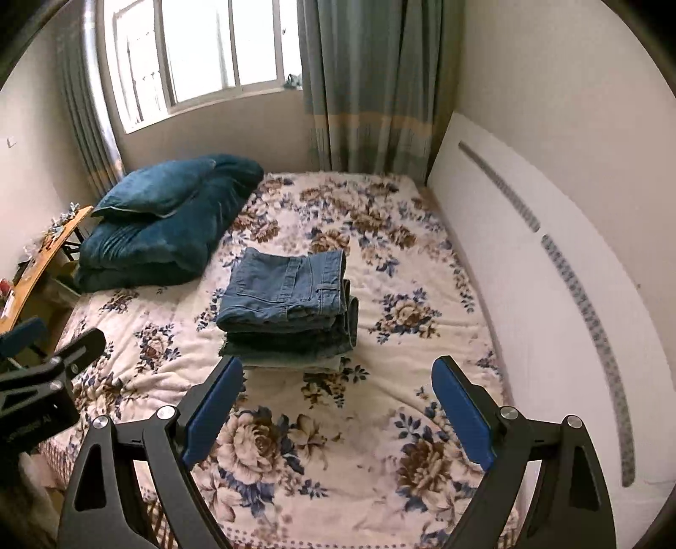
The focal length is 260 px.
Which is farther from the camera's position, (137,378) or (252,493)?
(137,378)

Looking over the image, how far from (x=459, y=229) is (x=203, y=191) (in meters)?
0.947

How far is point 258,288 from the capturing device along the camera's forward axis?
0.449 m

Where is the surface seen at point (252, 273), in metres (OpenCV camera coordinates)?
(-0.162, -0.020, 0.464)

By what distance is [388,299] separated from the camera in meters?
0.671

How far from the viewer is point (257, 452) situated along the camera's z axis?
41.2cm

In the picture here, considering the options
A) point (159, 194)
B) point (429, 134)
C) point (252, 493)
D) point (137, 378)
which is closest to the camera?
point (252, 493)

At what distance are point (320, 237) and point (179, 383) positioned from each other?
0.599 m

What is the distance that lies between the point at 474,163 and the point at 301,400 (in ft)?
3.064

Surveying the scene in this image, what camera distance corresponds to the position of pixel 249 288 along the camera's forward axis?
44.3cm

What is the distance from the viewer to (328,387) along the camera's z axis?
0.513 m

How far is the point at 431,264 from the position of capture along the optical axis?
75.4 cm

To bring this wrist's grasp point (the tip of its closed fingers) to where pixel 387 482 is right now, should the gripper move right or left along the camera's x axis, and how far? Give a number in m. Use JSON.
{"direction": "right", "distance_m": 0.094}

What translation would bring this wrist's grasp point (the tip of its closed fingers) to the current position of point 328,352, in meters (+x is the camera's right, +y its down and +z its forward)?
(-0.018, 0.091, 0.336)

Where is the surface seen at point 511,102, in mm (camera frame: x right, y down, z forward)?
(567, -592, 526)

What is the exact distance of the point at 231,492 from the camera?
34.4 centimetres

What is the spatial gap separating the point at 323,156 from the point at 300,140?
0.164 m

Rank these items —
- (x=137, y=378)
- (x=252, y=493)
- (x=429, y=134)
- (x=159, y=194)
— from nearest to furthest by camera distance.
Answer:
(x=252, y=493) → (x=137, y=378) → (x=159, y=194) → (x=429, y=134)

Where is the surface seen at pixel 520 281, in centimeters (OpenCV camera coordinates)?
(46.6, -0.8, 53.3)

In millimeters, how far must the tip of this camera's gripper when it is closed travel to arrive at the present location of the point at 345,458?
410

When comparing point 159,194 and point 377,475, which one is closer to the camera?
point 377,475

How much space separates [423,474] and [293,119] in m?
1.450

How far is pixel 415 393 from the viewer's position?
50.0cm

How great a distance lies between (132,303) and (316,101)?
1107mm

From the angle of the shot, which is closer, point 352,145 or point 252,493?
point 252,493

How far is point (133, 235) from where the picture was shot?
65.4 cm

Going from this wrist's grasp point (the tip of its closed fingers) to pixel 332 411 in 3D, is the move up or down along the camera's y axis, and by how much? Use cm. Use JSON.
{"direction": "down", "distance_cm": 22.5}
